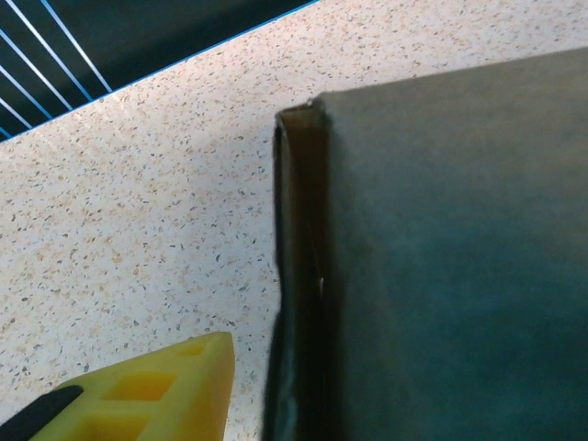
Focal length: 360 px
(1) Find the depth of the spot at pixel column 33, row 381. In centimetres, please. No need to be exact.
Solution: Around 19 cm.
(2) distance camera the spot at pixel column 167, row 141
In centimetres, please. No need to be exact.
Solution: Somewhere near 26 cm.
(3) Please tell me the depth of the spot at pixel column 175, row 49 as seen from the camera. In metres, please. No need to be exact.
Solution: Roughly 0.31 m.
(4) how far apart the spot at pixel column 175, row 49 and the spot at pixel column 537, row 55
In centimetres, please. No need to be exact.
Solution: Around 29 cm.
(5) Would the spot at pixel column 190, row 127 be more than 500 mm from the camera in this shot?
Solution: no
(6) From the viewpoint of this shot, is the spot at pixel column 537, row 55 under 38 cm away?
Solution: yes
